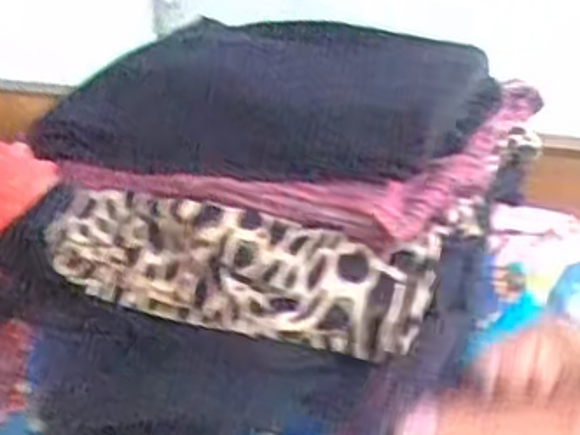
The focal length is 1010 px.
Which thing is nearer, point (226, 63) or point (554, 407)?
point (554, 407)

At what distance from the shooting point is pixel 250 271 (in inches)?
26.16

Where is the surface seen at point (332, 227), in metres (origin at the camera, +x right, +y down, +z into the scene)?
(0.028, 0.007, 0.667)

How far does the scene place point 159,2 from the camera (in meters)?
2.308

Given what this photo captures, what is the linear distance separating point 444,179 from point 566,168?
0.396 meters

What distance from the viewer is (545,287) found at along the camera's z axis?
0.928 m

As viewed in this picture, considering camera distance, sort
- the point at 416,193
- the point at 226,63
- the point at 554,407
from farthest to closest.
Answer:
the point at 226,63
the point at 416,193
the point at 554,407

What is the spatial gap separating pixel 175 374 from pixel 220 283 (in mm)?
101

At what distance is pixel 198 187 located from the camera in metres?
0.695

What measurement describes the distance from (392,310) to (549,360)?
30.0cm

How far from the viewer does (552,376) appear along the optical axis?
1.213ft

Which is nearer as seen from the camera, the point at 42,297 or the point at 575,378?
the point at 575,378

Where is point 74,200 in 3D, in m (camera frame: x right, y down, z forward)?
(-0.157, -0.013, 0.729)

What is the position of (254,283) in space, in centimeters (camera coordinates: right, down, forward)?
(-2.4, 4.4, 66.6)

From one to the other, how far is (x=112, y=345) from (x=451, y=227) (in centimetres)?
26.1

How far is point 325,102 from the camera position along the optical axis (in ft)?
2.310

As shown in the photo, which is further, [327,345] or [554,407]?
[327,345]

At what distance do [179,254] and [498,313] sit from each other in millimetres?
314

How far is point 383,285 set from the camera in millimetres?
671

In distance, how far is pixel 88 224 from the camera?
2.331 ft

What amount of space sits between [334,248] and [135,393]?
0.649 ft

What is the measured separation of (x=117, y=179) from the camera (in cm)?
70.4

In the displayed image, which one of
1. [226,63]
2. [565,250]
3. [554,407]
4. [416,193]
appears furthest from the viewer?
[565,250]
